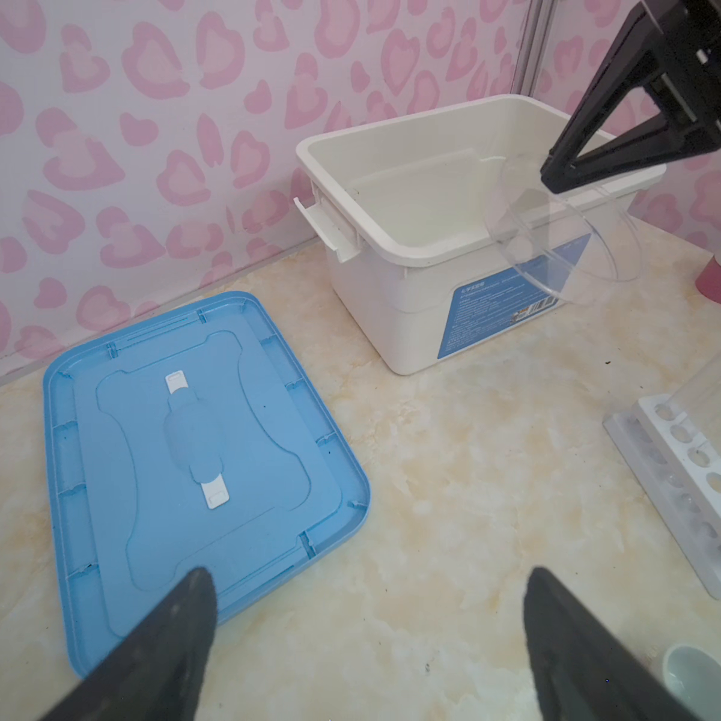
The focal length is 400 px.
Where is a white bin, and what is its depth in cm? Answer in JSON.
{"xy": [402, 176], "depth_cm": 51.0}
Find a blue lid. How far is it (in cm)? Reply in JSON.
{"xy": [206, 469], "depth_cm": 37.8}
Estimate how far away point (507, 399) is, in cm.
43.7
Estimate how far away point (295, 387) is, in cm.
44.0
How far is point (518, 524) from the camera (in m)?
0.353
